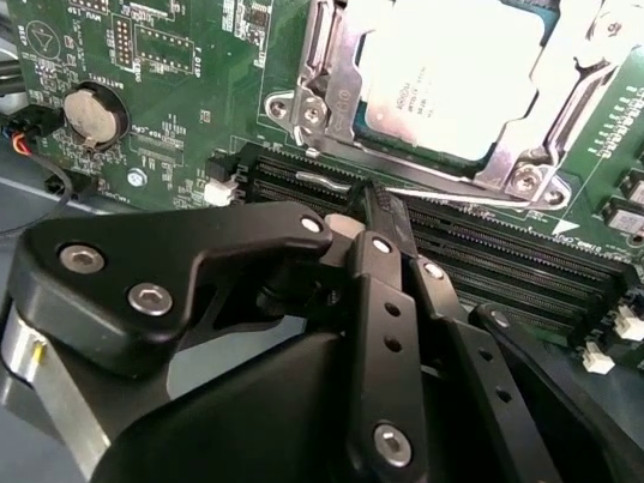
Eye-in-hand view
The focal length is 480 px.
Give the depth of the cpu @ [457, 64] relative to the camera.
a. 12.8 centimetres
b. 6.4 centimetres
a.
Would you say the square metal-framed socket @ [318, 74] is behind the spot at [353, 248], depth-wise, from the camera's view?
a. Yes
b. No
a.
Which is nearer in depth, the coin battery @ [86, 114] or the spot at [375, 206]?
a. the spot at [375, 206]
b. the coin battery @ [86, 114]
a.
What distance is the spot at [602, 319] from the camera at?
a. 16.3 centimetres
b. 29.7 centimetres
a.
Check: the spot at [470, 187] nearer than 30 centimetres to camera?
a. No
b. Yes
b.
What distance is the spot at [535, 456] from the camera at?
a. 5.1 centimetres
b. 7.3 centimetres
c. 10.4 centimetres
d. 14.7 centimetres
b.
